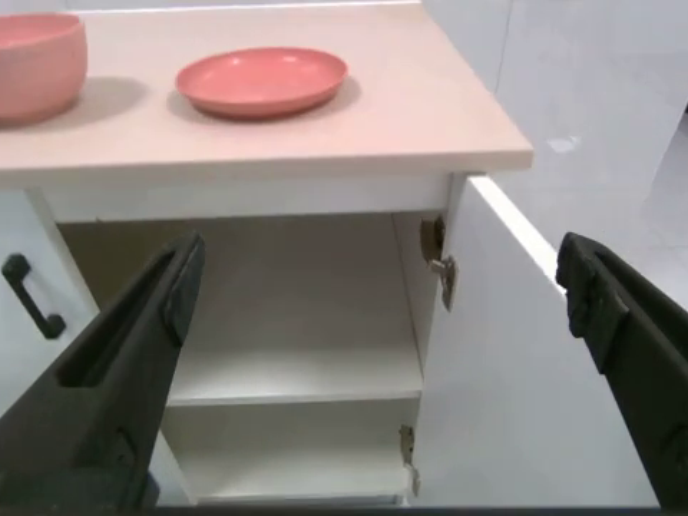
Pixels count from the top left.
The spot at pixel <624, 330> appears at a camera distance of 9 centimetres.
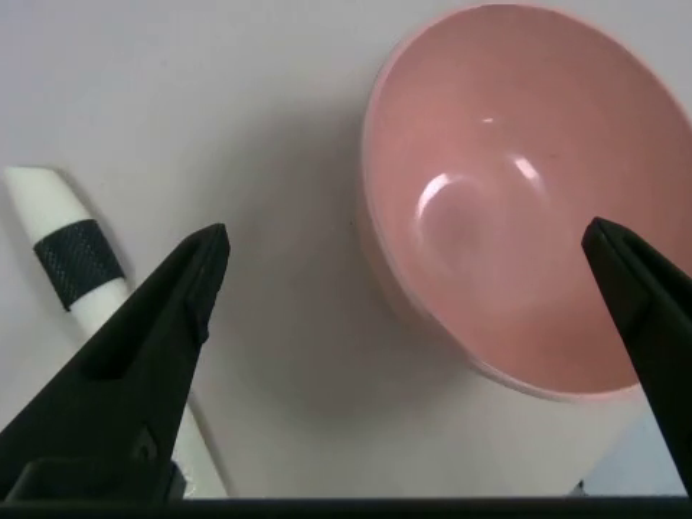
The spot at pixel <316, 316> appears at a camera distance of 21 centimetres.
